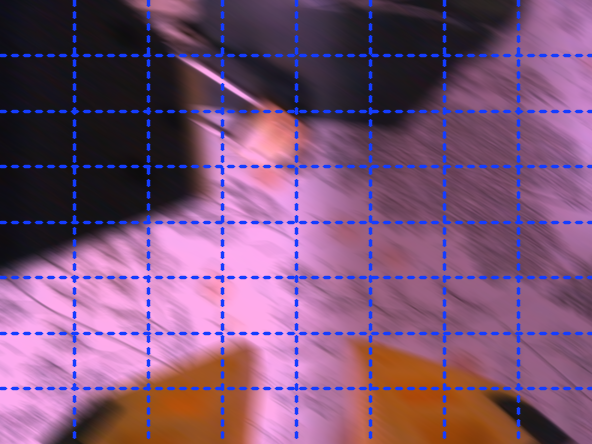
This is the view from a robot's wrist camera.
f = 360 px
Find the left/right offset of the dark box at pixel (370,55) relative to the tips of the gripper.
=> 0.027 metres right
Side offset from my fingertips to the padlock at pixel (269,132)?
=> 0.014 metres left
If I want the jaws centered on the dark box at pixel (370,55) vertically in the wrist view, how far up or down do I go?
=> 0.071 metres up
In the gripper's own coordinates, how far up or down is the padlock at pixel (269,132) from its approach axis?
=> 0.038 metres up
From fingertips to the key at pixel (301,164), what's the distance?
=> 0.117 metres
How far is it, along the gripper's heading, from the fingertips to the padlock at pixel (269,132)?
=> 0.099 metres
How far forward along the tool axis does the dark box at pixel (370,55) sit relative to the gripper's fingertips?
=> 0.084 metres
